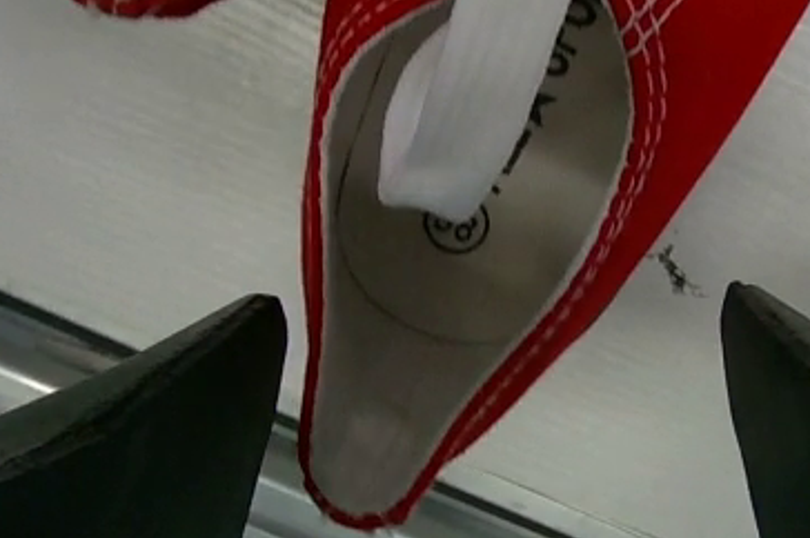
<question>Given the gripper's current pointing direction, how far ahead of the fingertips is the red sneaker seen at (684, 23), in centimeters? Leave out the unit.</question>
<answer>1.2</answer>
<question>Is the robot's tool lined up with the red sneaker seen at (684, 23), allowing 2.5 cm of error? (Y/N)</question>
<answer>N</answer>
